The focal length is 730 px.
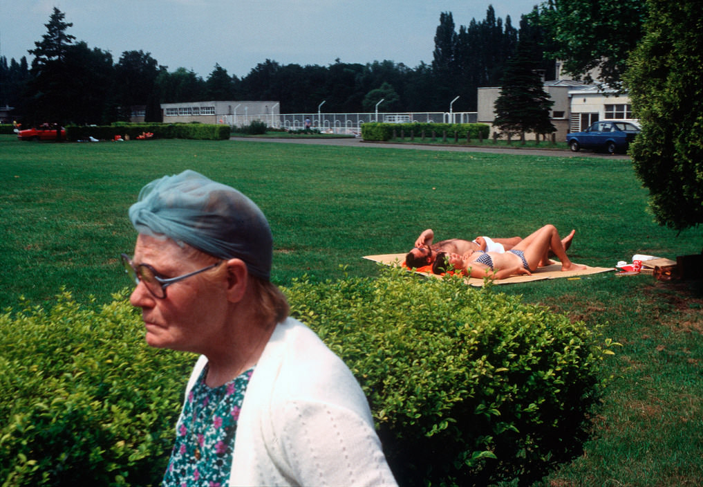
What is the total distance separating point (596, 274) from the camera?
9.12m

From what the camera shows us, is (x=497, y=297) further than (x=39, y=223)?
No

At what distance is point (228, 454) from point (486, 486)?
201 cm

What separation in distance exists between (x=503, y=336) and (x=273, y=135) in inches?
2277

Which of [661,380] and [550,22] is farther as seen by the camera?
[550,22]

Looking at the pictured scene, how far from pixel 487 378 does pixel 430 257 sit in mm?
6086

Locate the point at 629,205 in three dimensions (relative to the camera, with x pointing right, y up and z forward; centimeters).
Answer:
(591, 82, 1558)

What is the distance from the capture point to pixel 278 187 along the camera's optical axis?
61.4ft

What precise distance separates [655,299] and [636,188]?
39.6ft

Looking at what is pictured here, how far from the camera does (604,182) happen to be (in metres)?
20.6

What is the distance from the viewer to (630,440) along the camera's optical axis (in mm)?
4645

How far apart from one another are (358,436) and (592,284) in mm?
7434

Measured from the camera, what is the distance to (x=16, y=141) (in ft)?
170

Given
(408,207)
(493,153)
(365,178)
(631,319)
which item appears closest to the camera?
(631,319)

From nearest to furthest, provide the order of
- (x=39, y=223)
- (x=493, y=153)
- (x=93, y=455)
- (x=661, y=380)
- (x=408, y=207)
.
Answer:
(x=93, y=455), (x=661, y=380), (x=39, y=223), (x=408, y=207), (x=493, y=153)

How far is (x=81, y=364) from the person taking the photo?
2.67 m

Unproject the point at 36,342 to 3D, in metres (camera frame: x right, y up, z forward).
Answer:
(-1.23, -0.39, 2.87)

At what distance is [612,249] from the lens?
1081cm

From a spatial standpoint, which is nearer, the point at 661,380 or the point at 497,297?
the point at 497,297

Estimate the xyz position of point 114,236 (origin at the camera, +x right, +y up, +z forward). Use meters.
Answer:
(-3.69, 0.10, 11.39)

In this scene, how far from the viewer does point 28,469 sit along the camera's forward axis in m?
2.04

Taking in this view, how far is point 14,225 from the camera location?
12391 mm

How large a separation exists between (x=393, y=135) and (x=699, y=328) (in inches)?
1774
